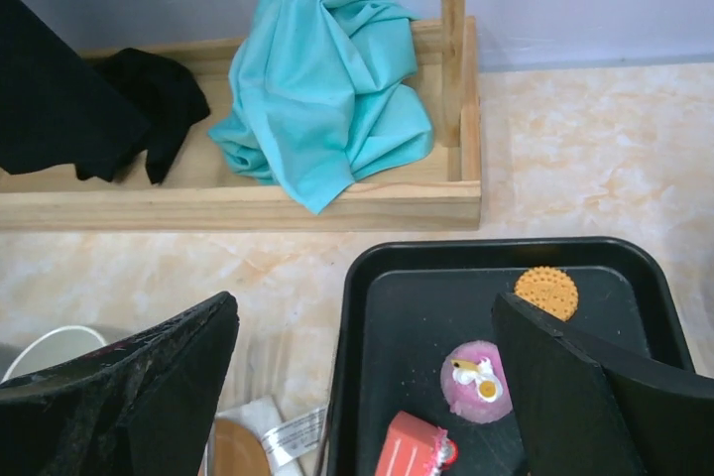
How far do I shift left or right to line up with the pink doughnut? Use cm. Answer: right by 6.9 centimetres
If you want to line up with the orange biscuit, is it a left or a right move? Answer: right
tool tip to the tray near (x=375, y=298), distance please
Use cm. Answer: approx. 21.4 centimetres
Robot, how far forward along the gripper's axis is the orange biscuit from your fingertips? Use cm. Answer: approx. 10.4 centimetres
